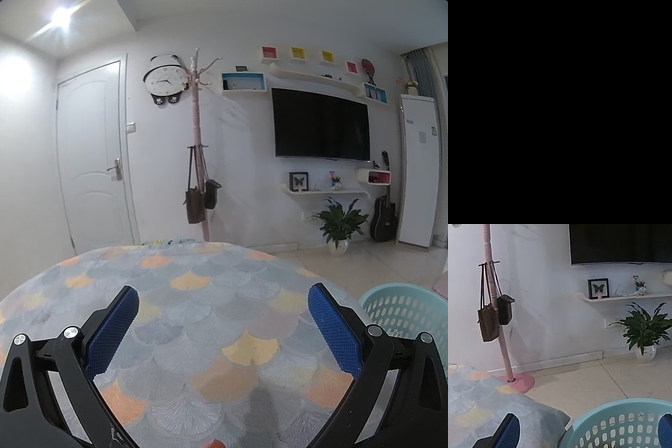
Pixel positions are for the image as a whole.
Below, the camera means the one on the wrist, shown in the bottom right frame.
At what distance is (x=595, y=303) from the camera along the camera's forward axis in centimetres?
192.3

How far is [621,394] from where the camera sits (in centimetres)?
150.0

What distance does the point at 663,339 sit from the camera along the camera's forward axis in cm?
213.0

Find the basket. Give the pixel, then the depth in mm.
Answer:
(591, 422), 371 mm

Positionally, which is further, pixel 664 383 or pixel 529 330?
pixel 529 330

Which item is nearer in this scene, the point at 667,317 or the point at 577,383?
the point at 577,383

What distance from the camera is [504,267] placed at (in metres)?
1.725

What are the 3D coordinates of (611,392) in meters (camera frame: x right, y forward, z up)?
(0.375, 1.537, -0.410)

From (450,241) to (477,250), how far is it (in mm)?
269

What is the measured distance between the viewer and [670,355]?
196.2 cm

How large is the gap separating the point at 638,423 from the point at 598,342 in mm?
1663

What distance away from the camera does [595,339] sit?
202.5cm

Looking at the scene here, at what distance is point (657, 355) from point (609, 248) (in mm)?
1121

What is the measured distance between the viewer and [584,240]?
168.9cm

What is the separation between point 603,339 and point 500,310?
0.983m

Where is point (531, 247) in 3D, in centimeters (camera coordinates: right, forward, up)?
(-24.7, 170.7, 73.0)

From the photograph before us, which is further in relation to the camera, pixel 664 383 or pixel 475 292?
pixel 475 292

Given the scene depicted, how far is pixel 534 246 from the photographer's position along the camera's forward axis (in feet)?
5.603
